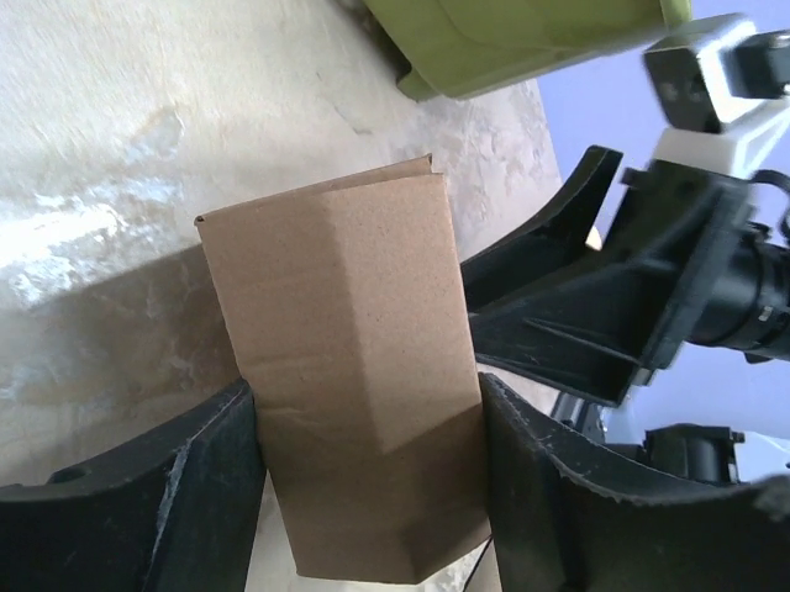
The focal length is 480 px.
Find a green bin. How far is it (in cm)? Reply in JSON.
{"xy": [467, 48], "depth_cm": 27.5}
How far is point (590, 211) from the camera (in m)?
0.245
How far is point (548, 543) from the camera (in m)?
0.078
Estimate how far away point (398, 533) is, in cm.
12.2
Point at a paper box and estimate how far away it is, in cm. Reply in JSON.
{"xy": [336, 274], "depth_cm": 11.1}
